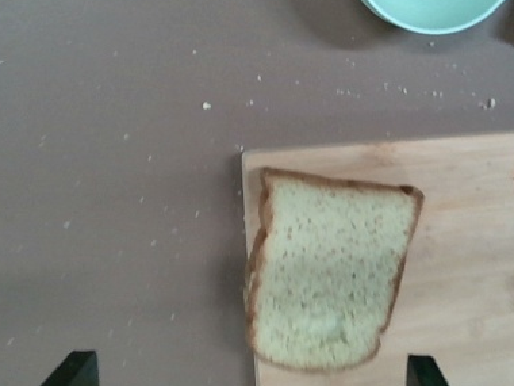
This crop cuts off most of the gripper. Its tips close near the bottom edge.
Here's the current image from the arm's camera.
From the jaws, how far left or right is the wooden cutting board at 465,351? 16 centimetres to the right, roughly.
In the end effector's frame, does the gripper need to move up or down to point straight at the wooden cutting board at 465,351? You'd move down.
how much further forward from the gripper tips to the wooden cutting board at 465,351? Approximately 25 centimetres.
